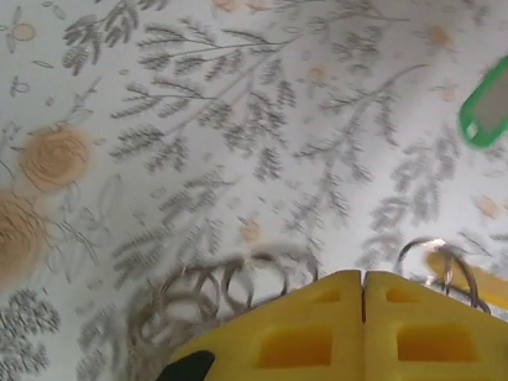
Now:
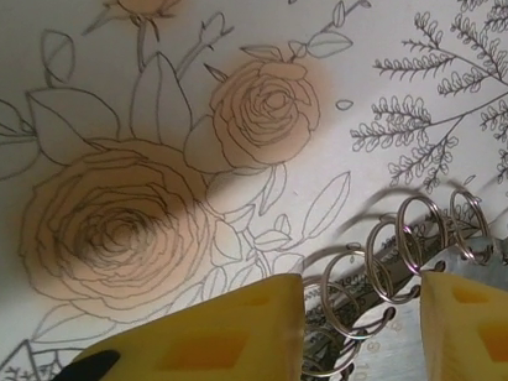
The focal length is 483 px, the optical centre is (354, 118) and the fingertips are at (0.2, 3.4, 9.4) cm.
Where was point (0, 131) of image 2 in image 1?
out of view
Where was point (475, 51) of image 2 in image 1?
[175, 89]
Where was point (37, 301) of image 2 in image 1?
out of view
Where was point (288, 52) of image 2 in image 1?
[56, 127]
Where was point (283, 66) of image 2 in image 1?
[56, 134]
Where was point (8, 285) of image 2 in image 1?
out of view
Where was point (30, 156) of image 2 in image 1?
out of view
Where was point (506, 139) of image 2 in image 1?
[224, 127]
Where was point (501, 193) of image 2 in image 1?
[237, 158]
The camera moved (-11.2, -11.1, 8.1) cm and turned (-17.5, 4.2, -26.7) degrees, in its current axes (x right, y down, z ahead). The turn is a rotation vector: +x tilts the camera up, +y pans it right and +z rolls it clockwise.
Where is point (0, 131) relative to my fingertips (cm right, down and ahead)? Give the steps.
In image 1: out of view, so can't triangulate
Depth ≈ 9.2 cm
Right of the camera = (x - centre x) · depth / focal length = (0 - 354) · 9.2 / 483 = -6.7 cm
Down from the camera = (y - centre y) · depth / focal length = (131 - 118) · 9.2 / 483 = 0.2 cm
Offset = (right, down, depth) - fingertips = (-6.7, 0.2, 9.2) - (0.2, 3.4, 9.4) = (-6.9, -3.2, -0.2) cm
Would closing now pinch that exact spot? no
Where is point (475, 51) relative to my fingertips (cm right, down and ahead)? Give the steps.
In image 1: (175, 89)
Lens distortion: small
Corrected for the turn = (175, 89) rotated by (17.5, -4.2, 26.7) degrees = (188, -164)
Disparity in x = 188 - 475 = -287 px
Pixels from centre = 188 - 354 = -166 px
Depth = (focal length · move right - pixels from centre · move ahead) / disparity = (483 · (-11.2) - (-166) · 8.1) / (-287) = (-5409.6 - (-1344.6)) / (-287) = -4065 / (-287) = 14.2 cm
Right of the camera = (x - centre x) · depth / focal length = (475 - 354) · 14.2 / 483 = 3.6 cm
Down from the camera = (y - centre y) · depth / focal length = (51 - 118) · 14.2 / 483 = -2.0 cm
Offset = (right, down, depth) - fingertips = (3.6, -2.0, 14.2) - (0.2, 3.4, 9.4) = (3.4, -5.4, 4.8) cm
Would closing now pinch that exact spot? no
